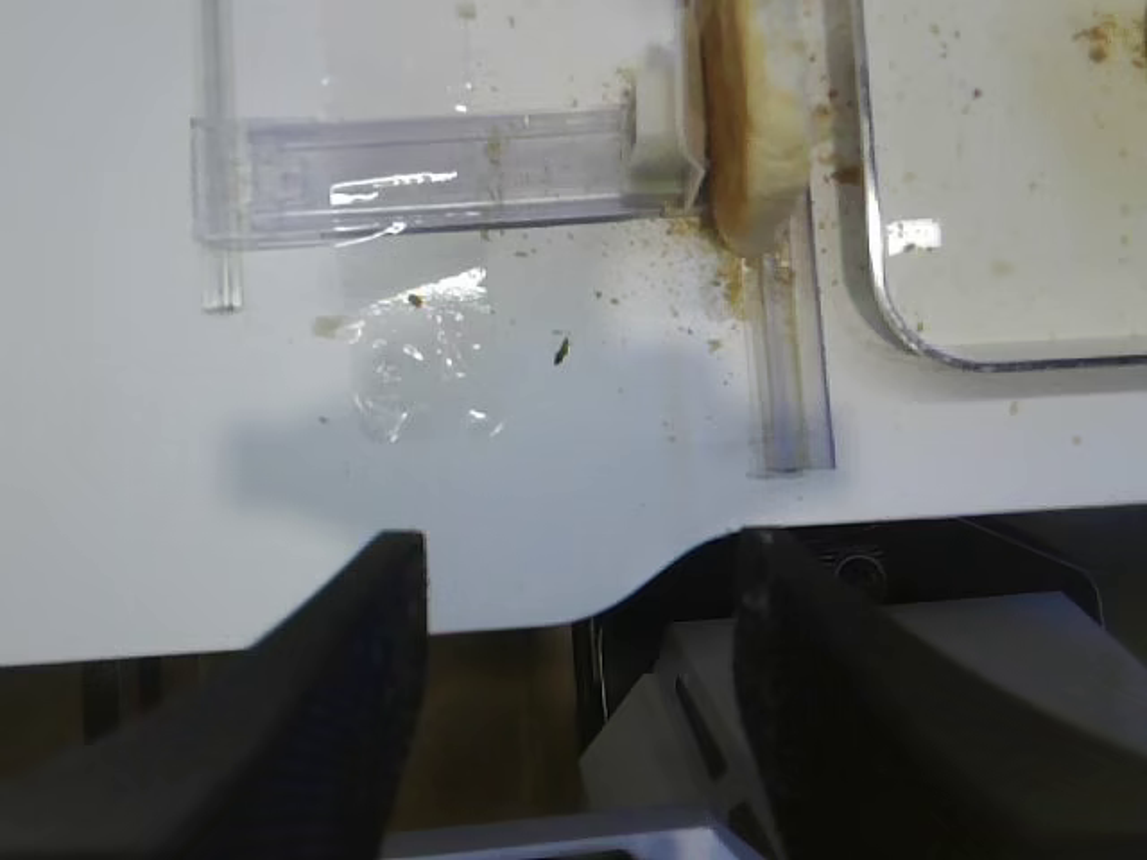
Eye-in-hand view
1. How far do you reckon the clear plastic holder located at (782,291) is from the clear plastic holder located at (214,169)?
approx. 18.0 cm
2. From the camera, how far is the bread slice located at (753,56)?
approx. 19.3 cm
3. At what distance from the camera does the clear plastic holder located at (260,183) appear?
approx. 27.4 cm
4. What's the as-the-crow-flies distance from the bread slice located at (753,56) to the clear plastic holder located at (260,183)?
approx. 15.9 cm
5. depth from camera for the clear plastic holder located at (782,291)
approx. 27.2 cm
